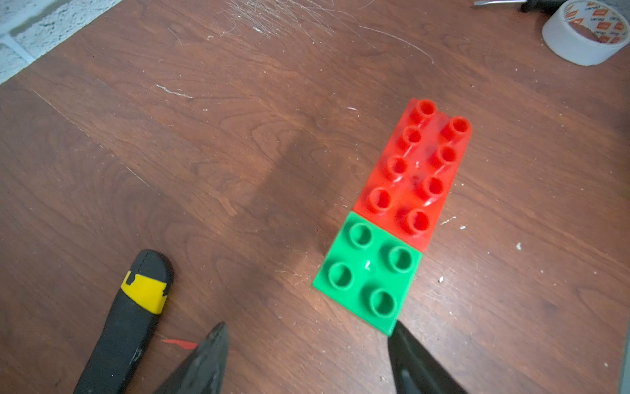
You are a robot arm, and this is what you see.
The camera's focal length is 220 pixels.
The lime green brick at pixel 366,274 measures 3 centimeters across.
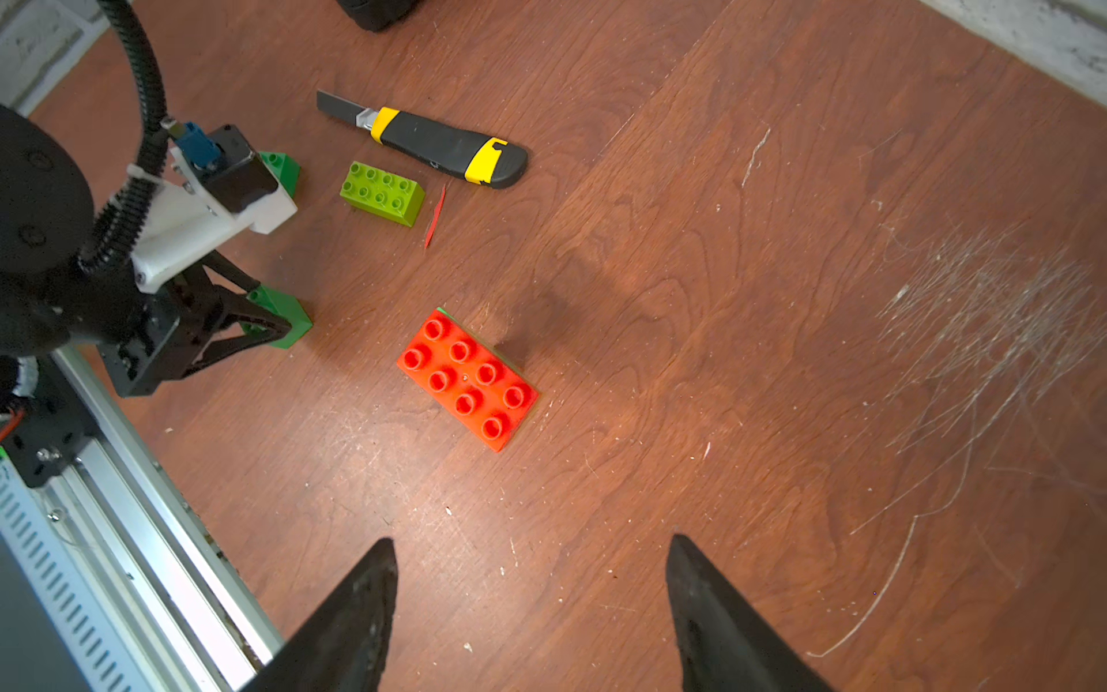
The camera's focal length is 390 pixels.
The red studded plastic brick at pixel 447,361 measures 3 centimeters across.
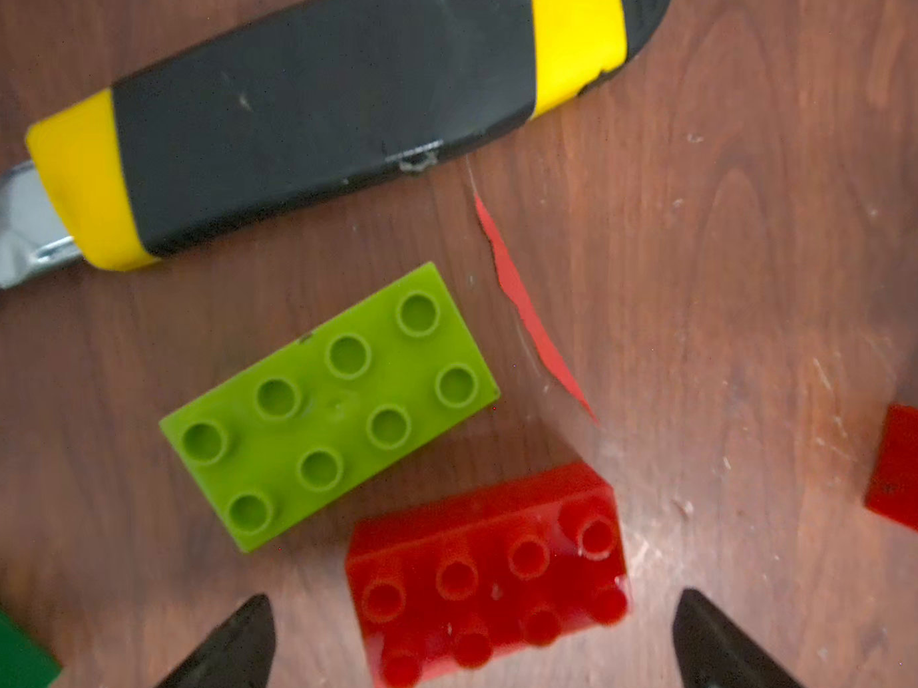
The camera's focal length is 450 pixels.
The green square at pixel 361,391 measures 3 centimeters across.
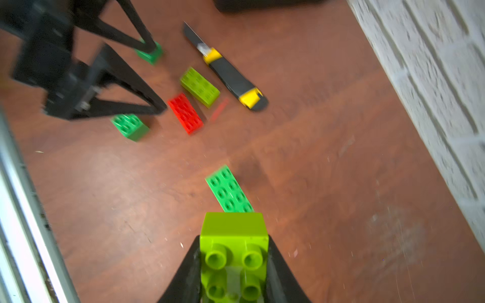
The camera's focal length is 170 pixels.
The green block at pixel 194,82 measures 4 centimeters across.
